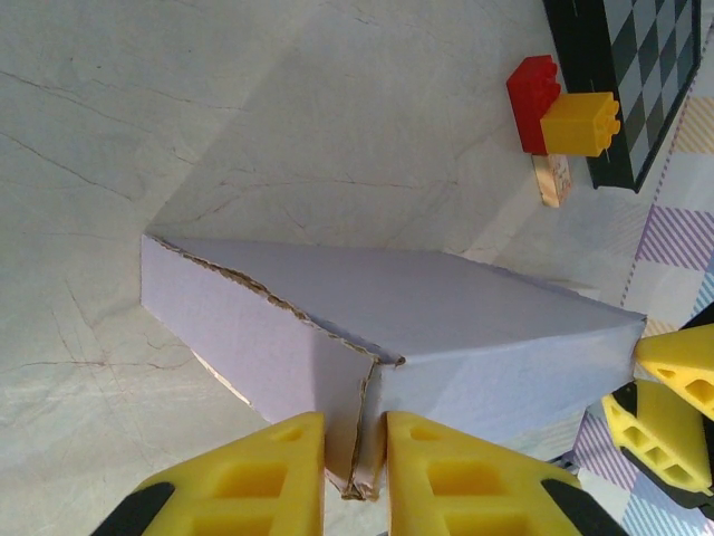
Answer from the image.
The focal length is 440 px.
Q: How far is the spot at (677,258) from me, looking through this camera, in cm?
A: 66.4 cm.
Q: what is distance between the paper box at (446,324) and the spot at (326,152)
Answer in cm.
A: 13.1 cm.
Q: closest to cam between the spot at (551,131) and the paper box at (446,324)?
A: The paper box at (446,324).
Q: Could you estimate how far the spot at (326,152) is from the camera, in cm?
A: 22.4 cm.
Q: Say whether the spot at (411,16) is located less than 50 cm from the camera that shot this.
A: Yes.
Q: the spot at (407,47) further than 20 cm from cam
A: Yes.
